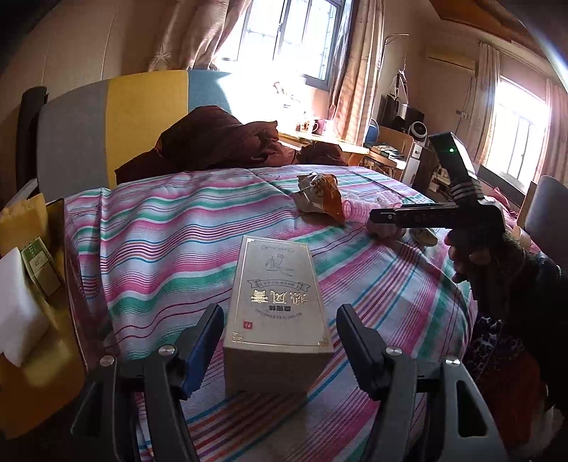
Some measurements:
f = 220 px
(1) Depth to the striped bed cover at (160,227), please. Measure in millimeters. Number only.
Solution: 236
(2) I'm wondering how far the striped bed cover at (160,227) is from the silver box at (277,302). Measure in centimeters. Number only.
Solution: 19.9
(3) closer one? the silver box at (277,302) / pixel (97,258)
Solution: silver box at (277,302)
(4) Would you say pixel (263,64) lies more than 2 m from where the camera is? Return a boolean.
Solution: false
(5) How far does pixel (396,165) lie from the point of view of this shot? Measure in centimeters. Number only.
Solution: 157.7
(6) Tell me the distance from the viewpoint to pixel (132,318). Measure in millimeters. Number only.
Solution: 125
